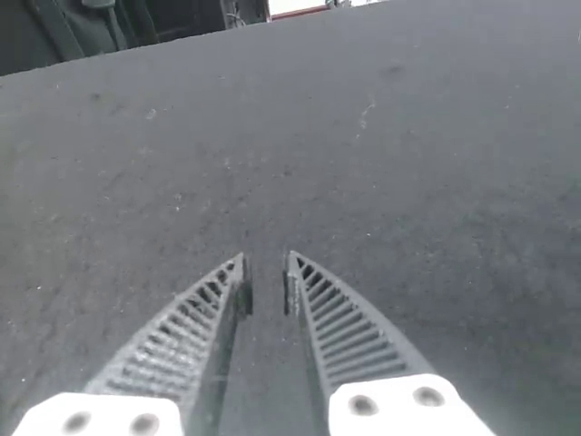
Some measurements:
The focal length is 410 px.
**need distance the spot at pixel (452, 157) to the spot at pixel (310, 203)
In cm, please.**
10.0cm

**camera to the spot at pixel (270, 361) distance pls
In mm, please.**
207mm

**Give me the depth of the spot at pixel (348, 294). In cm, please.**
11.8cm

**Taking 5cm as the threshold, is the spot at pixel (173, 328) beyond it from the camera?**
Yes

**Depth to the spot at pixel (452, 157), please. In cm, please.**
27.3cm

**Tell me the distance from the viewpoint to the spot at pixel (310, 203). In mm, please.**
263mm

